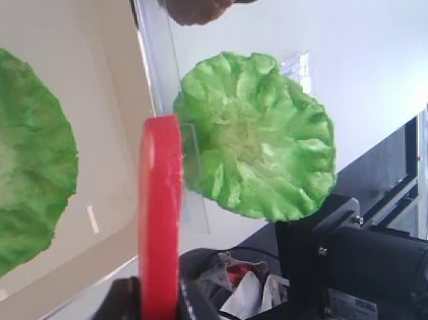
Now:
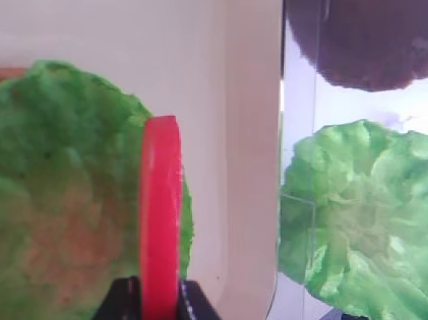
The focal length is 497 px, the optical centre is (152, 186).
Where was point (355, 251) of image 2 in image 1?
[241, 162]
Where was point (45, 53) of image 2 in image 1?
out of view
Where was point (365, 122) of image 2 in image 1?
[223, 53]
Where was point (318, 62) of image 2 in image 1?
[167, 9]
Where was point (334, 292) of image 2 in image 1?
[238, 201]
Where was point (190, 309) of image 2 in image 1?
on the gripper
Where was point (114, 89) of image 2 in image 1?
out of view
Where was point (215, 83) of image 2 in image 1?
[89, 37]
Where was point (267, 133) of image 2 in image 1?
[137, 71]
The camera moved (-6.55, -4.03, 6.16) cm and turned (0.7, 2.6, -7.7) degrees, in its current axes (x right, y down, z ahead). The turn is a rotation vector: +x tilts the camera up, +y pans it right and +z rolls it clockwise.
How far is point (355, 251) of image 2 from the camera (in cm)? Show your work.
Match in image 1: (241, 162)
Lens distortion: small
With the camera's turn undone = (241, 162) rotated by (-0.7, -2.6, 7.7) degrees = (220, 179)
Disparity in x = 220 − 355 = -135 px
Pixels from centre = 220 − 152 = 68 px
Depth = (focal length × move right − pixels from centre × move ahead) / disparity = (497 × (-6.55) − 68 × 6.16) / (-135) = (-3255.35 − 418.88) / (-135) = -3674.23 / (-135) = 27.2 cm
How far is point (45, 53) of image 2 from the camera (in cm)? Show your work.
Match in image 1: out of view, so can't triangulate
Depth ≈ 16.5 cm
